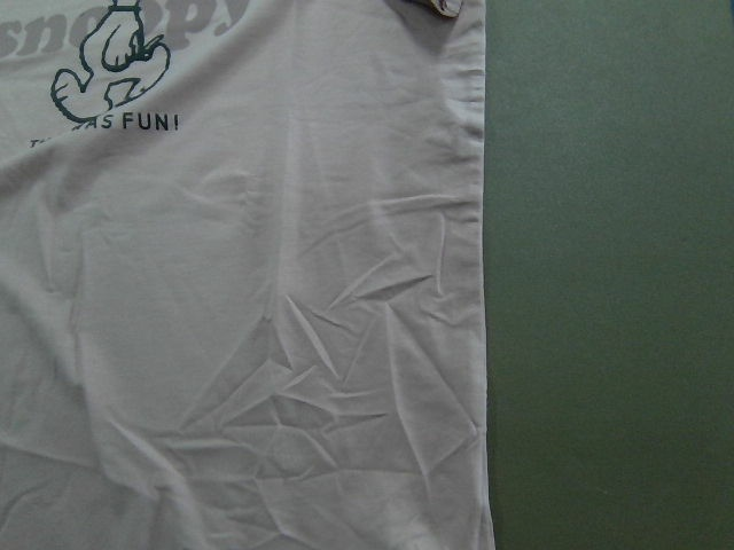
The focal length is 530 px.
So how far away from us is point (373, 154) in this picture in inches? Number only.
Answer: 12.0
what is the distance from camera to point (311, 214) minus the distance to point (582, 344)
(in inches) Number only.
Answer: 1.7
Find the distance between point (291, 342) and the camera. (in inches) Number only.
Answer: 11.2
If you measured straight from point (311, 214) to point (190, 447) with a ruler, what would you get in inches? Number only.
Answer: 5.6
If you stretched a string from point (582, 344) straight to point (118, 402), how long would it be in inches? Number only.
Answer: 9.8
I'd like to know the distance between point (373, 154) and point (291, 342). (in inches) Number only.
Answer: 4.6
In this picture, how far from the camera is point (535, 360) in inches? Number only.
Answer: 10.3
distance from camera to point (118, 402) in inches? Number only.
Answer: 11.5
